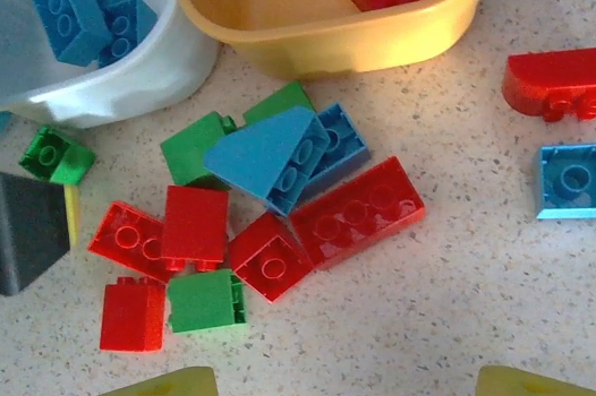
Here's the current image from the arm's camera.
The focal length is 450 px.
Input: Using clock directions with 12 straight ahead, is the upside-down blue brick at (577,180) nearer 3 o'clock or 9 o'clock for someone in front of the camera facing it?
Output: 9 o'clock
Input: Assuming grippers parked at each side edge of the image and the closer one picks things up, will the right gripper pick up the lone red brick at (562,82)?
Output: yes
